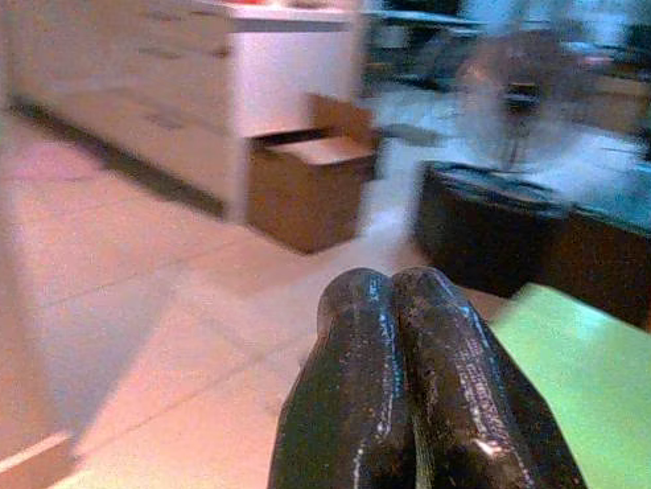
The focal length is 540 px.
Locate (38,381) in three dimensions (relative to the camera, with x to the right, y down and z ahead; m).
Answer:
(-0.450, 0.216, 0.846)

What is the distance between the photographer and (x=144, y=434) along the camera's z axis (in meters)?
0.997

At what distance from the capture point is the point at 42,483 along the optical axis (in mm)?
898

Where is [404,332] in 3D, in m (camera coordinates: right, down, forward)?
(0.011, 0.013, 0.075)

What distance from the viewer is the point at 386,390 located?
0.208 ft

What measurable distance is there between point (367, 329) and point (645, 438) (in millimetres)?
450

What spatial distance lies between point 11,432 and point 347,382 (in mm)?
968

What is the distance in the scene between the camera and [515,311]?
0.550 metres

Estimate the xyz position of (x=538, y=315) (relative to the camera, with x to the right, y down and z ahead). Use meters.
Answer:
(0.226, 0.075, 0.548)

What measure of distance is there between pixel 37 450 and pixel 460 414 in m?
1.006

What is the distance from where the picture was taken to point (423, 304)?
76mm

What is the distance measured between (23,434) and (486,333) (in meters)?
0.982

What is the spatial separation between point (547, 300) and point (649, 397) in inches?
5.82

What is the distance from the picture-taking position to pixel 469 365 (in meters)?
0.065

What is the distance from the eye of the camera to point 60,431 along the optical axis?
917 millimetres

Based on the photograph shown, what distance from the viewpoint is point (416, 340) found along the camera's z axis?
0.072 m

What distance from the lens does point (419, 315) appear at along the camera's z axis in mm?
75
